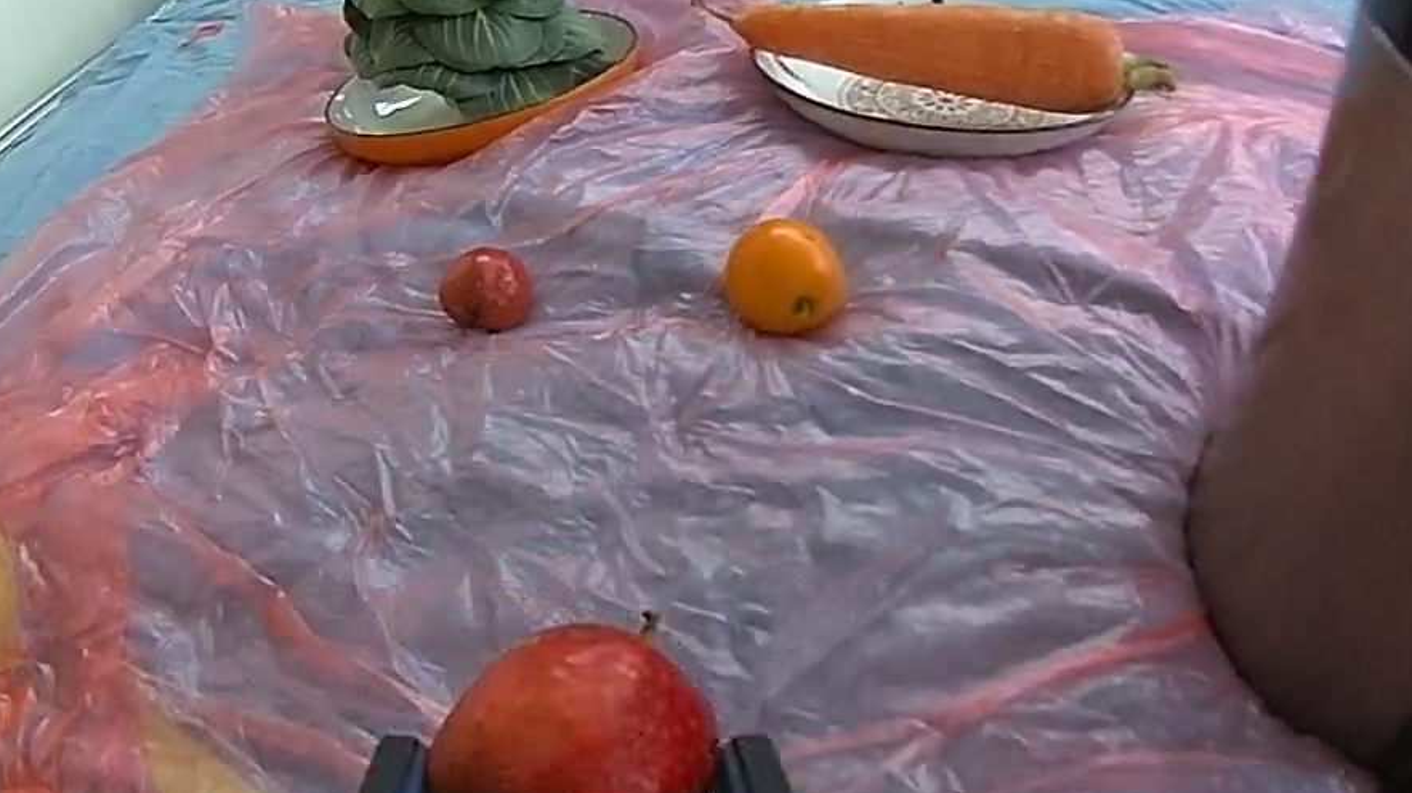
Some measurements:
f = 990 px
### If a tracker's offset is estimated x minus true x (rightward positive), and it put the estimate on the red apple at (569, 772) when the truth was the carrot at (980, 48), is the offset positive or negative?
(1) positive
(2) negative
(2) negative

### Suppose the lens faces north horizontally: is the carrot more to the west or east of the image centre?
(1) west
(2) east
(2) east

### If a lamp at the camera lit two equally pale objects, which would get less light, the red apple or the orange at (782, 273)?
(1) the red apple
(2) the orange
(2) the orange

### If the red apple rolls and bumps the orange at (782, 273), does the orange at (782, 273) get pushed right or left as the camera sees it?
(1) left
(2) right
(2) right

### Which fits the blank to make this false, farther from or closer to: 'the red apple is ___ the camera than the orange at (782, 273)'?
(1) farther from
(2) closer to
(1) farther from

